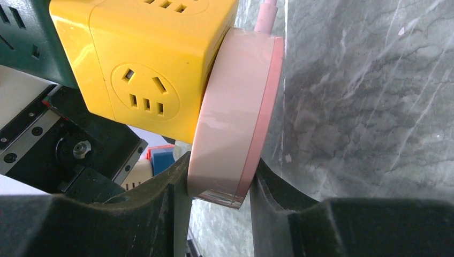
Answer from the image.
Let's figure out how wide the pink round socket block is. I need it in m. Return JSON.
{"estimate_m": 0.028}
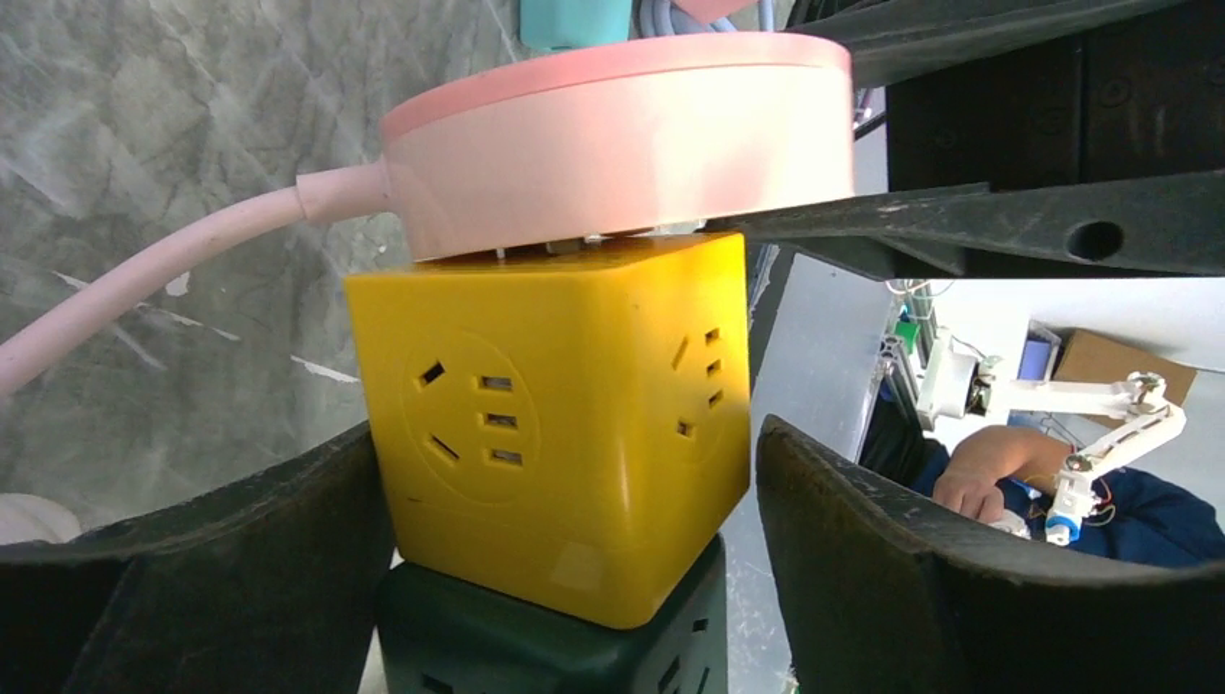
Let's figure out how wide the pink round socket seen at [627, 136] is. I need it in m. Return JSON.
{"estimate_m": 0.027}
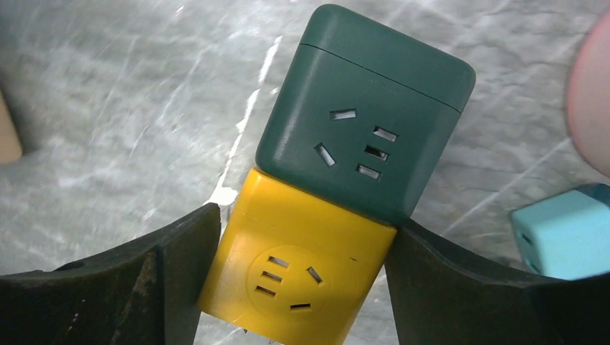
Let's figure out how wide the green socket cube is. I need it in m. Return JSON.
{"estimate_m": 0.059}
